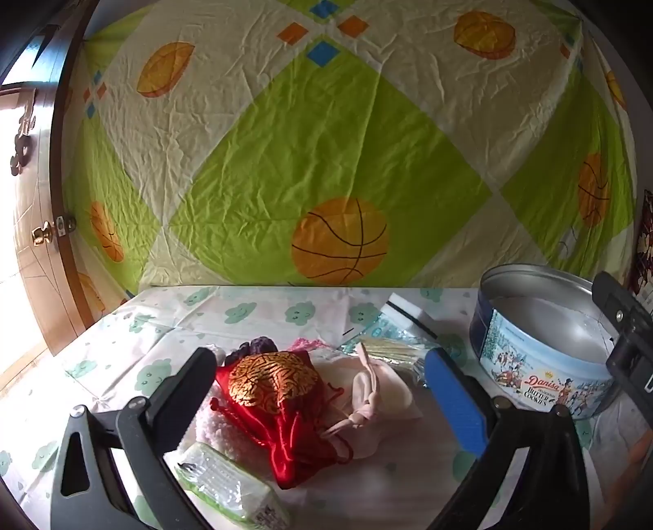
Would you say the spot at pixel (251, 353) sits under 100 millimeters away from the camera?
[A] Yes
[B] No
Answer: B
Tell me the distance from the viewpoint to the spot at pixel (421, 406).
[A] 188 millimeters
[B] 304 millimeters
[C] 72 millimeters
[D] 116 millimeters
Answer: A
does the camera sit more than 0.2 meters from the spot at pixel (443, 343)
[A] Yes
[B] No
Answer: A
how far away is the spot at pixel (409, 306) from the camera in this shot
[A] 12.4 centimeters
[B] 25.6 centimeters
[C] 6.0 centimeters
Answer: B
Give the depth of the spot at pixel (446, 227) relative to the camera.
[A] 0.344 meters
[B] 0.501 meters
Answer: A
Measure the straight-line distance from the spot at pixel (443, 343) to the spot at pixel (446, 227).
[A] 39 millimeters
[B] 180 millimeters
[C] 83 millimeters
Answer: B
